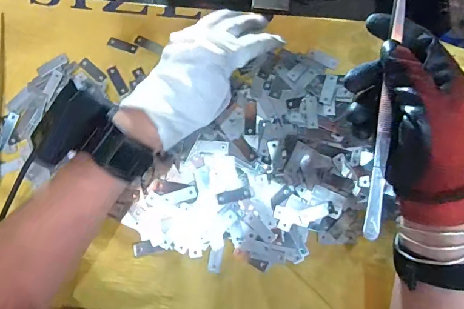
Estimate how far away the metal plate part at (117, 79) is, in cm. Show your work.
Endpoints: (109, 67), (125, 94)
Physical size ≈ 3.5 cm
Apparent size = √((125 - 109)² + (94 - 67)²) = 31 px
Focal length ≈ 380 px
Distance = focal length × physical size / apparent size = 380 × 3.5 / 31 = 42.9 cm
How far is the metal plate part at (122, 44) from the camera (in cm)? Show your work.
Endpoints: (108, 41), (137, 50)
Physical size ≈ 3.5 cm
Apparent size = √((137 - 108)² + (50 - 41)²) = 30 px
Distance = focal length × physical size / apparent size = 380 × 3.5 / 30 = 44.3 cm
